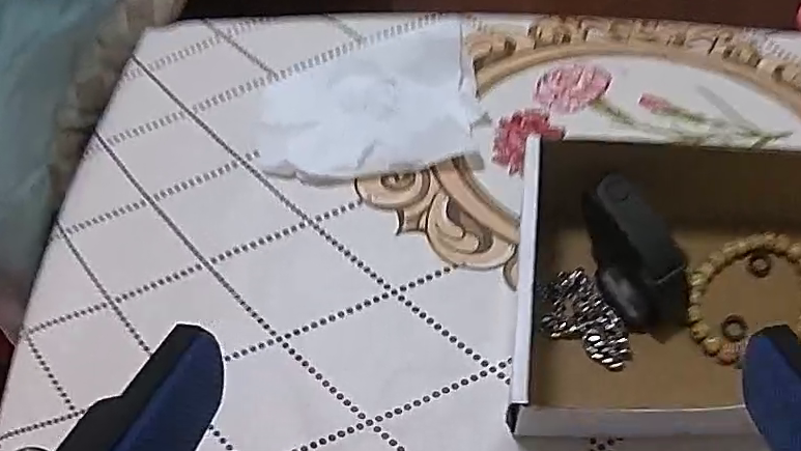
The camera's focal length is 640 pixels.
### If the photo were read like a map with north at the top, which of the black watch at (631, 250) or the white tissue at (372, 105) would be further north?
the white tissue

### If a push sent the black watch at (631, 250) sliding toward the white tissue at (372, 105), which direction would it head from the camera's viewpoint, right or left?
left

### If each object's y is its pixel distance from the top edge of the image, which is nearer zero, the black watch at (631, 250) or the white tissue at (372, 105)?
the white tissue

### Hauling the black watch at (631, 250) over to the white tissue at (372, 105), which side of the black watch at (631, 250) is the leading side, right or left?
left

